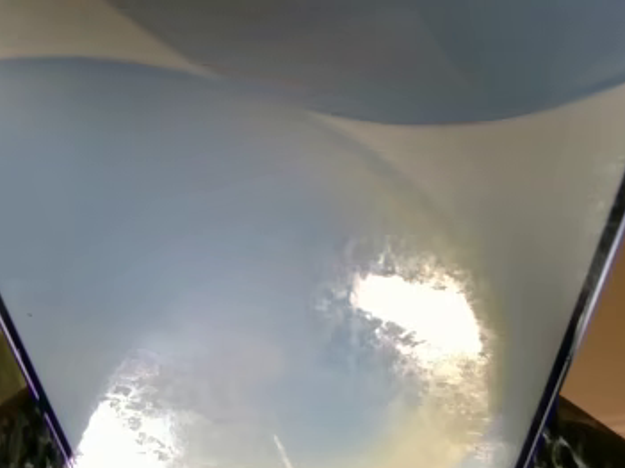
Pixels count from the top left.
Depth reading at the surface at (385, 459)?
about 4 inches
Depth reading at the surface at (618, 342)?
about 32 inches
Depth reading at the surface at (590, 330)?
about 33 inches
Depth reading at the surface at (271, 440)?
about 3 inches
Depth reading at the surface at (483, 346)?
about 3 inches
